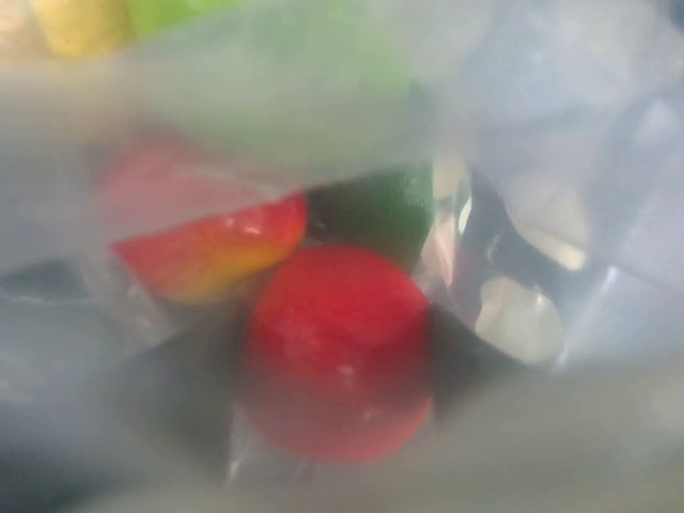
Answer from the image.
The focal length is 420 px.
[request] the depth at the point at x=383, y=135 (mm)? Answer in a sentence.
[reply] Measured from the camera, the point at x=383, y=135 is 212 mm away.
[request] Looking at this photo, what's the depth of the point at x=523, y=150 (mm)? Answer in a sentence.
[reply] Along the camera's viewing axis, the point at x=523, y=150 is 234 mm out.
[request] Would you say the point at x=377, y=430 is behind the point at x=235, y=76, depth-wise, from the camera's view? Reply YES or NO.
[reply] NO
[request] Which is the far one, the point at x=571, y=186 or the point at x=347, y=267? Answer in a sentence.
[reply] Of the pair the point at x=571, y=186 and the point at x=347, y=267, the one farther out is the point at x=571, y=186.
[request] Can you tell how far the point at x=649, y=485 is from the camera (mm)? Answer in a sentence.
[reply] The depth of the point at x=649, y=485 is 39 mm.
[request] How far is the point at x=235, y=76 from the point at x=347, y=267 (mm)? Answer in a sentence.
[reply] A straight line from the point at x=235, y=76 to the point at x=347, y=267 would be 120 mm long.
